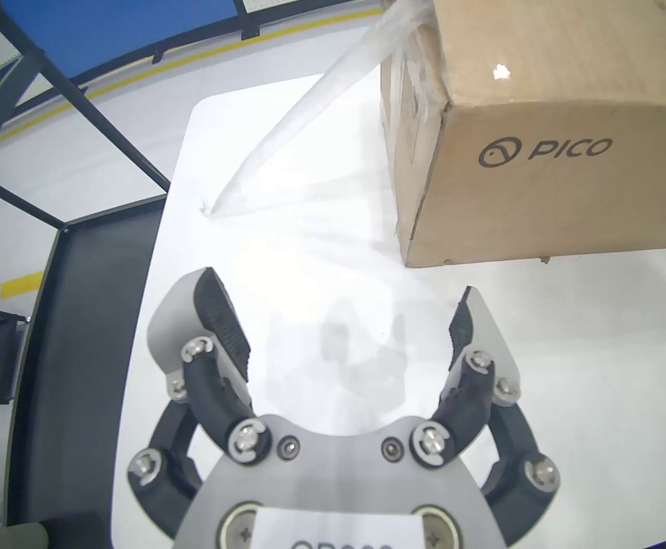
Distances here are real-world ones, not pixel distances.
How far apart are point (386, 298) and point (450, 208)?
0.346 ft

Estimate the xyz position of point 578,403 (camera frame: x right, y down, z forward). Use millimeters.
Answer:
(188, 101, 178)

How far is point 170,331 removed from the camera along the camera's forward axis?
0.273 ft

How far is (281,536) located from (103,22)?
2782mm

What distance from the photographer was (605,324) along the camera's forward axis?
0.195 meters

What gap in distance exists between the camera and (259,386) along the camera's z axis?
0.733ft

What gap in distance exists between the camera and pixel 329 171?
11.99 inches

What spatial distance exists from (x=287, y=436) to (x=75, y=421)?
2.051 feet

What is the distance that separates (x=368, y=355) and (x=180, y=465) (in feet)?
0.556

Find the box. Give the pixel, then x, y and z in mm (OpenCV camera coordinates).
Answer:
[531,131], at (85, -63, 103)

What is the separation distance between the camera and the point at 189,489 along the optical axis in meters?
0.061

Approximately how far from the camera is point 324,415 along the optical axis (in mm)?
207

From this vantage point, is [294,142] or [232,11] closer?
[294,142]

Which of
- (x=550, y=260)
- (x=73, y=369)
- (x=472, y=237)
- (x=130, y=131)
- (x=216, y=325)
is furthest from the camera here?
(x=130, y=131)

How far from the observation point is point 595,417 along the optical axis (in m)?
0.173

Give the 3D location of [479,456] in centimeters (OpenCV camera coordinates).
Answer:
(10.7, 13.7, 17.8)

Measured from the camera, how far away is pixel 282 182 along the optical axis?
12.21 inches

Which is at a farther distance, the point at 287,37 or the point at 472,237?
the point at 287,37
